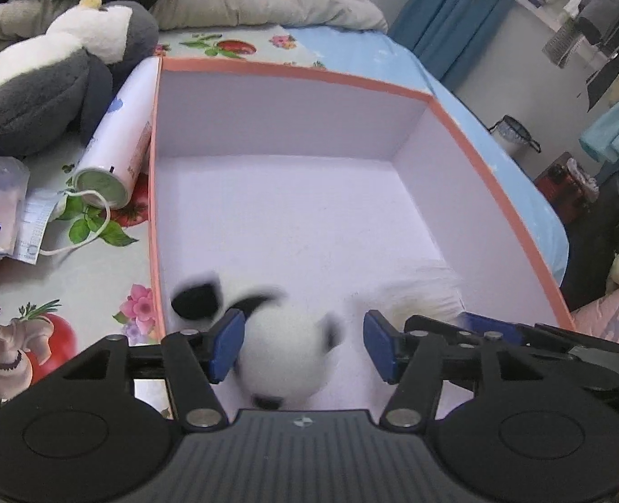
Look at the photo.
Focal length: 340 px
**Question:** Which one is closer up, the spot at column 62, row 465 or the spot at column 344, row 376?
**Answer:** The spot at column 62, row 465

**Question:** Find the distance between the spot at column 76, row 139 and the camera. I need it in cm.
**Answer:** 29.4 centimeters

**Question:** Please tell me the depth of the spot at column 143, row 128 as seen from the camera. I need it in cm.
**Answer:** 28.2 centimeters

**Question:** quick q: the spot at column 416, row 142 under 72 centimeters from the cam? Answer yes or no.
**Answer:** Yes

